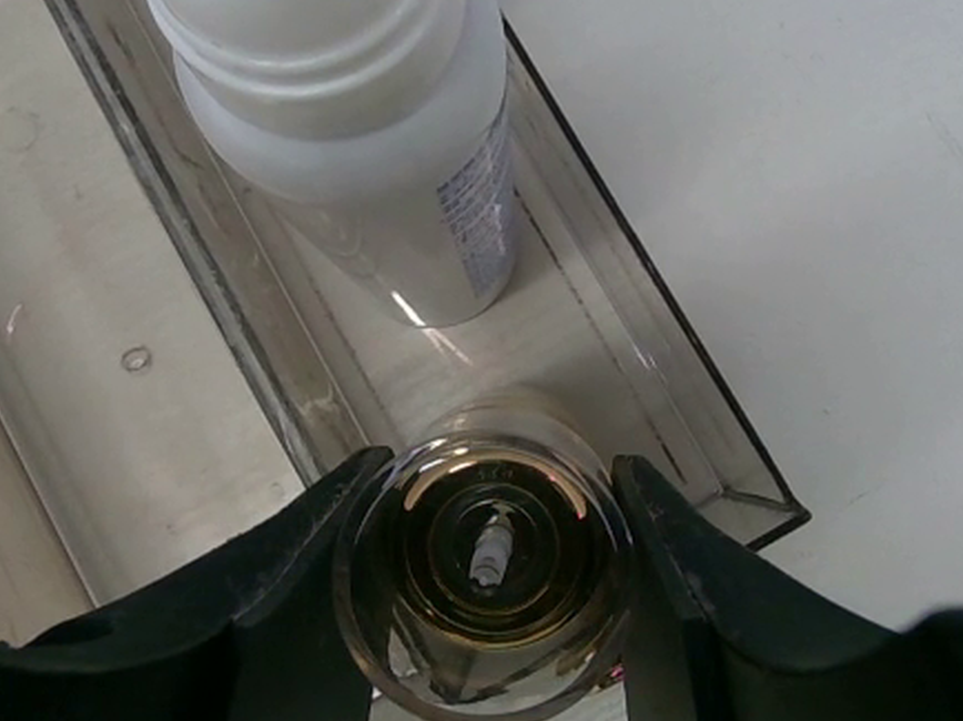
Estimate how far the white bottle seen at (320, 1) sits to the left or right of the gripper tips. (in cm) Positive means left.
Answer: 1.5
